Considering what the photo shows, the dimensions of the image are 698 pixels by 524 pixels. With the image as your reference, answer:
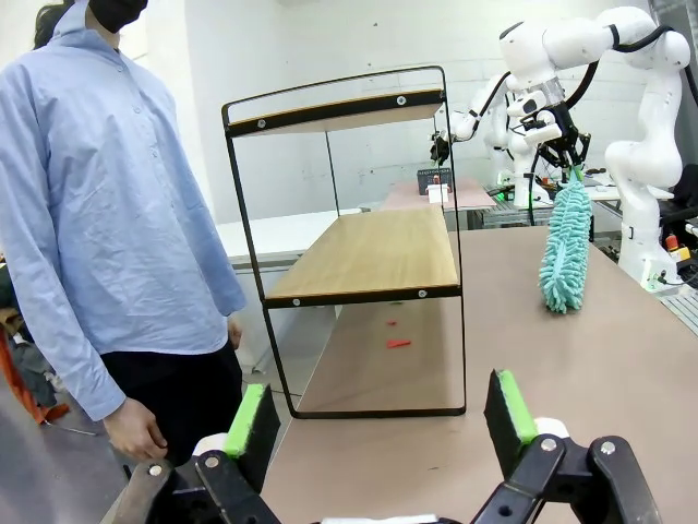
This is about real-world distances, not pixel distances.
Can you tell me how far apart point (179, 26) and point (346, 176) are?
2190mm

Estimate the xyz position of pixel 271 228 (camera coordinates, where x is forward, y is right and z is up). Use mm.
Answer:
(1561, -313, 158)

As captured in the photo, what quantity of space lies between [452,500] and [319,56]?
12.187ft

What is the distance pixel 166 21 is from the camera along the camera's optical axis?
1666 millimetres

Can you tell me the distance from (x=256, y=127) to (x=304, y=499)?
1.162ft

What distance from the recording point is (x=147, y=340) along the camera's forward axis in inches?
22.28

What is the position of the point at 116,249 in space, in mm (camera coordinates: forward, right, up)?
(519, -347, 28)

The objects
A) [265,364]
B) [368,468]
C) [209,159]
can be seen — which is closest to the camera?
[368,468]

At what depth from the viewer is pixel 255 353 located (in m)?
2.080

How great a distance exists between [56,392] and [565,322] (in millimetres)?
2220

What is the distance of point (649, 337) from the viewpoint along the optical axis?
1.533 feet

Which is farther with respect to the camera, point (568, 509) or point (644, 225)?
point (644, 225)

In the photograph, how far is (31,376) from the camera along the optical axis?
145.1 cm

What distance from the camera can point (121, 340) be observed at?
539mm

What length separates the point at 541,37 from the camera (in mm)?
621

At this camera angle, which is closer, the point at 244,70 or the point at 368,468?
the point at 368,468

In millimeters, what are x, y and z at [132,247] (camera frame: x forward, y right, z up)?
(539, -329, 32)

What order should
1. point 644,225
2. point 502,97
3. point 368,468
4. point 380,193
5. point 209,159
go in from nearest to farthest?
point 368,468 < point 644,225 < point 209,159 < point 502,97 < point 380,193

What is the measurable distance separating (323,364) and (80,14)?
0.715 metres

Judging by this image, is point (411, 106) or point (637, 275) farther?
point (637, 275)

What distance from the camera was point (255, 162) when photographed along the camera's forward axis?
99.47 inches

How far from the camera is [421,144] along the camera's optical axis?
344.8 centimetres
